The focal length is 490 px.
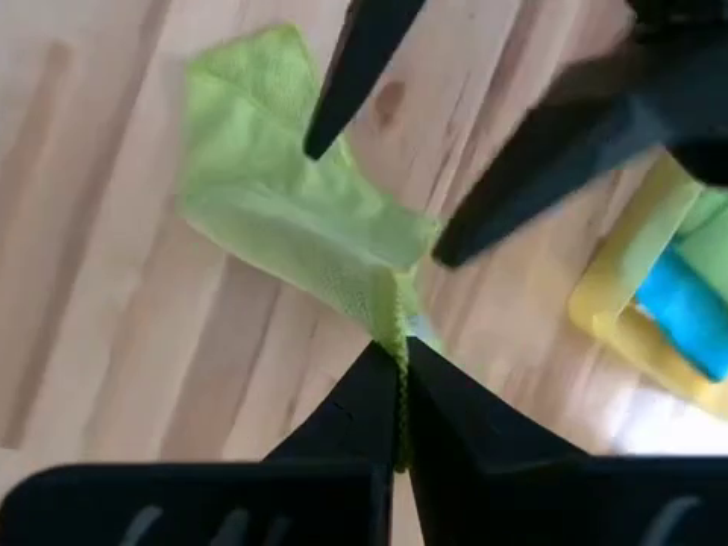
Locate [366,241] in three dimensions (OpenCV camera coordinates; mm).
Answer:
(1, -22, 354)

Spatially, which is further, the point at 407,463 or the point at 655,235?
the point at 655,235

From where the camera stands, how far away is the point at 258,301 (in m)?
0.348

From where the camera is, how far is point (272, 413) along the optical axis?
0.362m

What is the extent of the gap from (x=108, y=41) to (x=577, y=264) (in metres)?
0.371

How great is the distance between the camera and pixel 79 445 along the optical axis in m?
0.336

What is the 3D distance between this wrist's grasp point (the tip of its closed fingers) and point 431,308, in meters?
0.270

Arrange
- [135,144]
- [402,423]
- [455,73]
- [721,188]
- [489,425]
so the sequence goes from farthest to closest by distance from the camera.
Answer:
[455,73], [135,144], [721,188], [402,423], [489,425]

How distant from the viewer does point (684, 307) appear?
385mm

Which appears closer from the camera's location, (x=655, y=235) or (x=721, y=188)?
(x=721, y=188)

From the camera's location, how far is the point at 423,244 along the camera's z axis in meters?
0.366

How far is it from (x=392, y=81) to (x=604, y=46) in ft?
0.552

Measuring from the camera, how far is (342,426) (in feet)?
0.215

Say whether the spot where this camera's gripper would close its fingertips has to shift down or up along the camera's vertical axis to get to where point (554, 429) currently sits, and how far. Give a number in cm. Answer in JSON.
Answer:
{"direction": "down", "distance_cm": 11.3}

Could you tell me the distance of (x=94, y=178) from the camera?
0.314 metres

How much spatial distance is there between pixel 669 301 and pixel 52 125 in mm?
454

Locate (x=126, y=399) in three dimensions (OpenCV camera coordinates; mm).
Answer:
(-166, 89, 338)

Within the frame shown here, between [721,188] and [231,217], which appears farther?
[231,217]

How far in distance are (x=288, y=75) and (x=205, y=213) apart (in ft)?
0.355

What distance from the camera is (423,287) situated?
0.372m

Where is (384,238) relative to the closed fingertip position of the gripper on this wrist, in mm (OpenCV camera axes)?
(7, -44, 248)

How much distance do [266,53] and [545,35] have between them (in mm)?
204

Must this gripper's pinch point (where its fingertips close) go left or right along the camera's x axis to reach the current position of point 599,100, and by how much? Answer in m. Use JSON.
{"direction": "right", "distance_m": 0.046}

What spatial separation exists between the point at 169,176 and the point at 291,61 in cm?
11.3

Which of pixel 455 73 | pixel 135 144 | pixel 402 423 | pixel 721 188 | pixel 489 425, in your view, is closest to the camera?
pixel 489 425

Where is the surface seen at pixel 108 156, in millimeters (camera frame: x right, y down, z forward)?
(-166, -75, 314)

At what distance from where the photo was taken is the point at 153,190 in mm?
323
